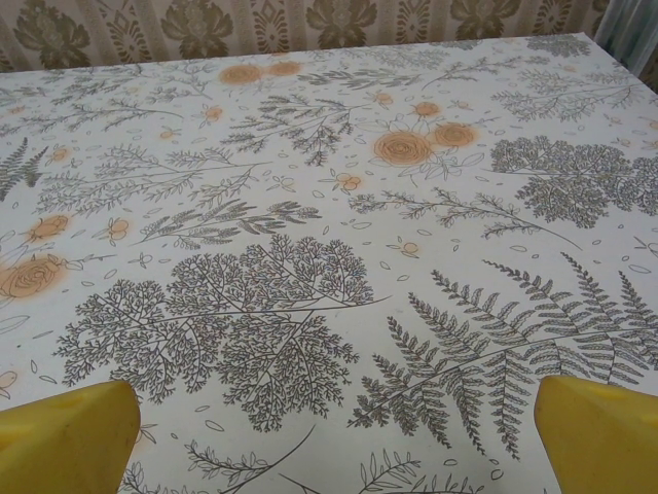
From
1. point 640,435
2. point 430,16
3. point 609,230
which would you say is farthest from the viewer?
point 430,16

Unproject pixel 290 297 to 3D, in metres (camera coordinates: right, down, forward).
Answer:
(-0.021, 0.026, 0.205)

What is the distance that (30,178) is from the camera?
11.00 inches

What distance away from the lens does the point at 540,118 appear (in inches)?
11.90

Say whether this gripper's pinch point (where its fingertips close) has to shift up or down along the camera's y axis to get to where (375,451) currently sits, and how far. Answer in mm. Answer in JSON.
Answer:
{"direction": "down", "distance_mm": 44}

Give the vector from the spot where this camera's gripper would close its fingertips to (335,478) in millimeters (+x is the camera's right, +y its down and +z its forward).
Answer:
(0, 52, 57)

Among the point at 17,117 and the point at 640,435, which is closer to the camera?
the point at 640,435

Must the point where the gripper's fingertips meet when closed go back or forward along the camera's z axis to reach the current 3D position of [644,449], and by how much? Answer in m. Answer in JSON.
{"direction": "back", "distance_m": 0.030}

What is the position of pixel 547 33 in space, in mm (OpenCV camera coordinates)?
(223, -221, 411)

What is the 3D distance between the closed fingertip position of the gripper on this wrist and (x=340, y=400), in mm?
82

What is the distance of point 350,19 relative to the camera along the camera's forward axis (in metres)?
0.391

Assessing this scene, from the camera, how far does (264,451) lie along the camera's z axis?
15.8 centimetres

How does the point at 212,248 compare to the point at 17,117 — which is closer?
the point at 212,248

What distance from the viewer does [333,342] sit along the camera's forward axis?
0.188 meters

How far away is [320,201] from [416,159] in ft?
0.253

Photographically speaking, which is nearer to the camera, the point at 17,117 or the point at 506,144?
the point at 506,144

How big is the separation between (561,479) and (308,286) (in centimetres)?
14.1

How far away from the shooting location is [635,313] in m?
0.190

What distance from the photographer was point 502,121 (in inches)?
11.85

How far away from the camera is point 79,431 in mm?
74

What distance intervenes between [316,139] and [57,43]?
299 mm

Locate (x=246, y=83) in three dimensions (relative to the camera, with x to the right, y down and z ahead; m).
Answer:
(-0.076, -0.145, 0.356)

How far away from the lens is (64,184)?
10.77 inches

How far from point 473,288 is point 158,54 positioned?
383 millimetres

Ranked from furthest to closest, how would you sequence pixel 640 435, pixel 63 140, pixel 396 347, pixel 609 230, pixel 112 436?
pixel 63 140
pixel 609 230
pixel 396 347
pixel 112 436
pixel 640 435

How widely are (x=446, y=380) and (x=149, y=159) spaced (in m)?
0.247

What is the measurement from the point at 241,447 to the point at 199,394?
0.030 metres
